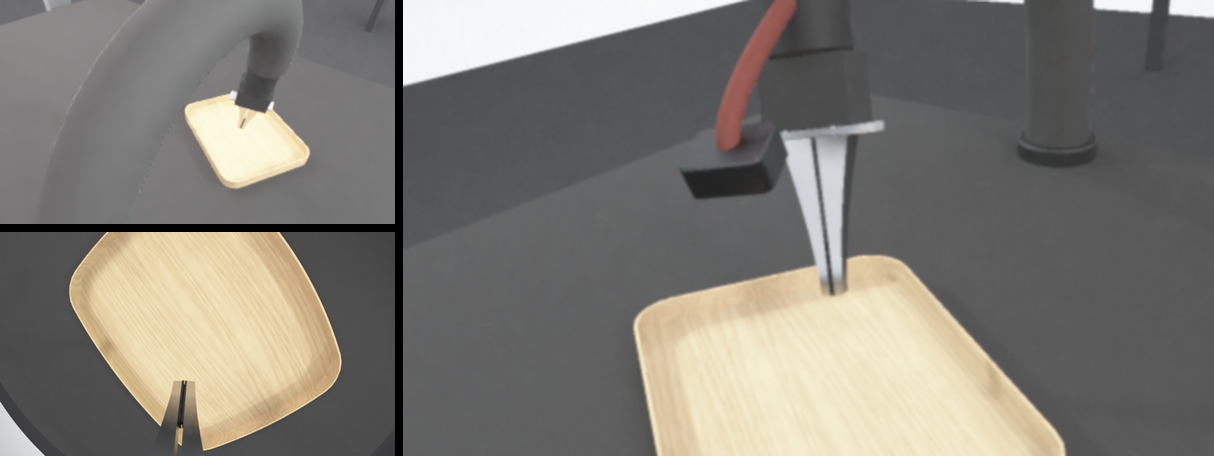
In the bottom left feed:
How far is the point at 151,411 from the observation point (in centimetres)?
19.7

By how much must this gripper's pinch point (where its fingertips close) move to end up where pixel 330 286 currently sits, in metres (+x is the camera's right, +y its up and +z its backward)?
(0.156, 0.094, -0.012)

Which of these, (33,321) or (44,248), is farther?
(33,321)

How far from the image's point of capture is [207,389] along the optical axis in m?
0.193

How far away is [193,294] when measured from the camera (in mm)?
166

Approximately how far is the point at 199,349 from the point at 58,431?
455 millimetres

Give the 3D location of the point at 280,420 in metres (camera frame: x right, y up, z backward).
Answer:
(0.110, -0.102, -0.195)

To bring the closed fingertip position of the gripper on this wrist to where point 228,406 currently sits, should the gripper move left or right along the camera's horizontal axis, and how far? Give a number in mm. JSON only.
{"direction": "right", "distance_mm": 47}

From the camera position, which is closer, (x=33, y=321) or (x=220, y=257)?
(x=220, y=257)

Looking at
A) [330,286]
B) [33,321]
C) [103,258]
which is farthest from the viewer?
[33,321]

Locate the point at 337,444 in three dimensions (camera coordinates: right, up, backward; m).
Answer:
(0.250, -0.179, -0.196)

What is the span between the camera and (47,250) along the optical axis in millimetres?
176

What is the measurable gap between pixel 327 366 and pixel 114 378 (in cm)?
27.6

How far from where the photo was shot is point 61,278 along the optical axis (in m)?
0.186

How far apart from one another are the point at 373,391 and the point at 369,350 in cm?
8.1

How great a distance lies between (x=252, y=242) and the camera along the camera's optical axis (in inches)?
5.59

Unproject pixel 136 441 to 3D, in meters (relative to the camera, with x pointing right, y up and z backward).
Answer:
(-0.104, -0.166, -0.248)

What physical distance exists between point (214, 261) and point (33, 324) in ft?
1.134

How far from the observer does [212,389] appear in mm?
192

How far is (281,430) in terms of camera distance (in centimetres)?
20.0

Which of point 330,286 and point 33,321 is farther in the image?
point 33,321

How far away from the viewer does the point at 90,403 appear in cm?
24.1

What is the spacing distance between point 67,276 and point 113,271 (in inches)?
3.55

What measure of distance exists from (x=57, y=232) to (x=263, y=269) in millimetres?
306

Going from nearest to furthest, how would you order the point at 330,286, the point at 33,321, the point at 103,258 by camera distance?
1. the point at 330,286
2. the point at 103,258
3. the point at 33,321

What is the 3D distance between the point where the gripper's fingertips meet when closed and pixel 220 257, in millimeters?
122

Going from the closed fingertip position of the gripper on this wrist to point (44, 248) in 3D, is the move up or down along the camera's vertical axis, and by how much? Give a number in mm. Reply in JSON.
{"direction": "up", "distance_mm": 193}
